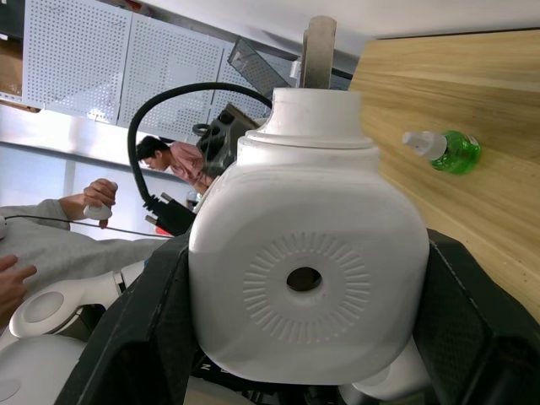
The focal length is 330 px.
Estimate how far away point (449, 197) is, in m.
0.38
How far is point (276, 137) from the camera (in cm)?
7.5
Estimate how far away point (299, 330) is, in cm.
7.9
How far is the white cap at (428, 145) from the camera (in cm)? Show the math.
Physical span ≈ 3.9 cm
Edge pixels: (407, 145), (446, 145)
Span in the image = 446 - 407 = 39 px
Distance = focal length × physical span / span in the image = 330 × 3.9 / 39 = 33.0 cm
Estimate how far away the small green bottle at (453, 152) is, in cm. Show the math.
Physical span ≈ 6.9 cm
Edge pixels: (416, 152), (480, 152)
Span in the image = 480 - 416 = 64 px
Distance = focal length × physical span / span in the image = 330 × 6.9 / 64 = 35.6 cm
